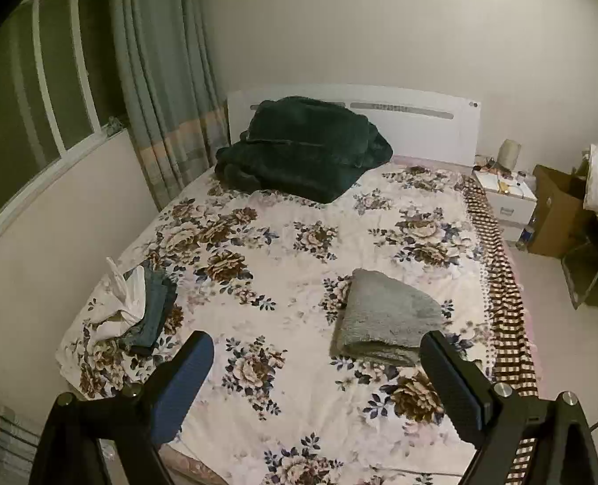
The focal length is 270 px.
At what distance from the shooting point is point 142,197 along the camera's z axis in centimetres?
156.4

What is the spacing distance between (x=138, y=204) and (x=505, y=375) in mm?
2060

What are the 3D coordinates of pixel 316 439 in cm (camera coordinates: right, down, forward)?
(3.7, 50.8, 55.6)

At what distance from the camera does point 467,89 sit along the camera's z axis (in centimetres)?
134.3

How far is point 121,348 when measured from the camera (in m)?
0.767

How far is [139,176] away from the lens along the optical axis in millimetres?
1510

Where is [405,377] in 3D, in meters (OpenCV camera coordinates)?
(0.297, 0.379, 0.644)

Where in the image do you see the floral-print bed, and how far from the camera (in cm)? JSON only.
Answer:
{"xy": [278, 261], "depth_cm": 105.3}

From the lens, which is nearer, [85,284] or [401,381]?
[401,381]

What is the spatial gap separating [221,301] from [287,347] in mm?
307

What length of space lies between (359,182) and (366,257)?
60.3 cm

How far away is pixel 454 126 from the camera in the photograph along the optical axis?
1.511m

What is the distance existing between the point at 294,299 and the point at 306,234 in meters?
0.343

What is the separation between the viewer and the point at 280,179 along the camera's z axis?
1399 mm

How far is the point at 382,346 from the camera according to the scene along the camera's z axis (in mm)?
684

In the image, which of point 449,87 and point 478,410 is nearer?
point 478,410

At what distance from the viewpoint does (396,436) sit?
0.525 metres
